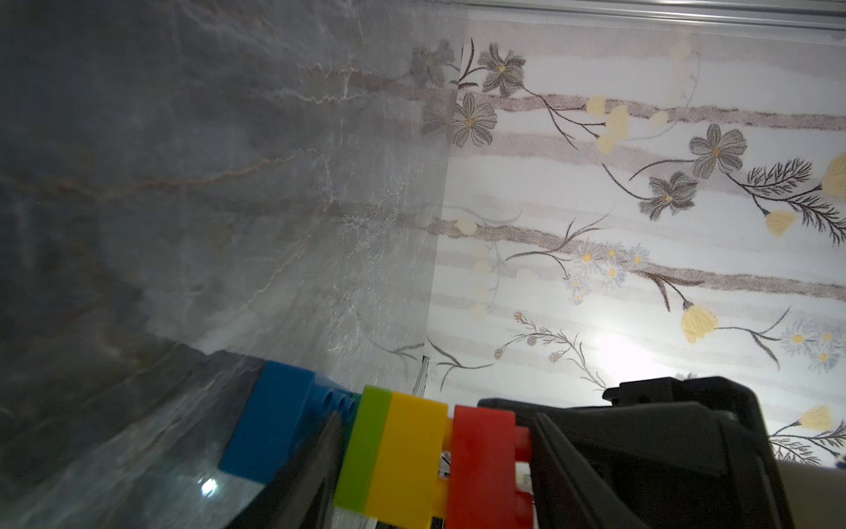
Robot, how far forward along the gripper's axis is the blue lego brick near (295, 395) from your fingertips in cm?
0.7 cm forward.
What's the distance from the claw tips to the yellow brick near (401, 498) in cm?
Approximately 1.9 cm.
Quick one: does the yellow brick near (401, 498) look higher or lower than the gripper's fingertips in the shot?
The yellow brick near (401, 498) is lower in the shot.
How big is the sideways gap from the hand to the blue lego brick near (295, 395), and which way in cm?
My estimate is 4.5 cm to the left.
